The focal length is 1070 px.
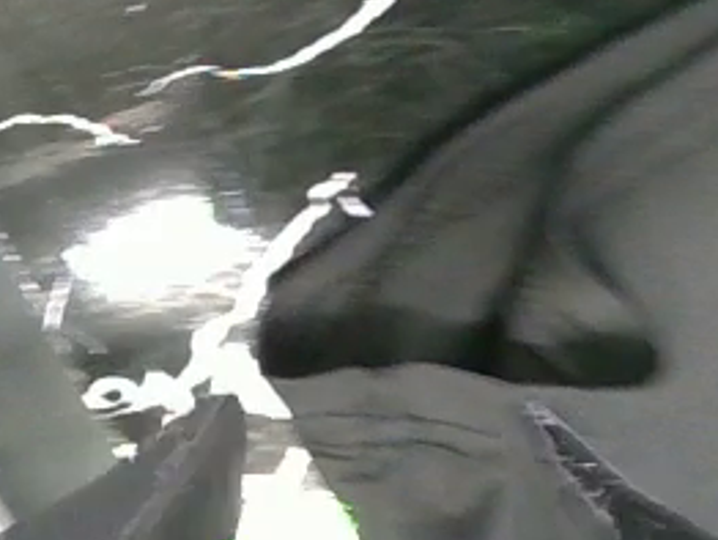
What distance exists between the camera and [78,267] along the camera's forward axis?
0.655 ft

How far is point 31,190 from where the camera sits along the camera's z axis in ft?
0.64

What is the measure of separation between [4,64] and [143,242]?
0.128 ft

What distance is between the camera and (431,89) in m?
0.19

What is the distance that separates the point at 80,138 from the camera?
190 mm

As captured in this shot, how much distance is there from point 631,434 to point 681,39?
3.12 inches

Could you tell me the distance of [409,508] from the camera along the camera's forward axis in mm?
221

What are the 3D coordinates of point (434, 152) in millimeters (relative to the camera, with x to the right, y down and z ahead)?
(14, -21, 192)

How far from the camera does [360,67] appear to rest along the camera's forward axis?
0.19m

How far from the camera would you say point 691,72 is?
0.614 ft

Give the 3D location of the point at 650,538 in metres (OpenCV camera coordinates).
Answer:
(0.027, 0.024, 0.096)

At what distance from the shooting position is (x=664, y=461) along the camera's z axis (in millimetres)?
218

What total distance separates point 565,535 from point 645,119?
4.09 inches

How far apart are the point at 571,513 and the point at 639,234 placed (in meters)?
0.10

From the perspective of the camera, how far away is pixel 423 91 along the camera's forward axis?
188mm

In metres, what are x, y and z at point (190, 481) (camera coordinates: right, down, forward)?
(-0.018, 0.023, 0.114)

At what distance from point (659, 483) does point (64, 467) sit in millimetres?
122

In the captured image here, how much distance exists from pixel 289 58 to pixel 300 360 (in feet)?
0.19
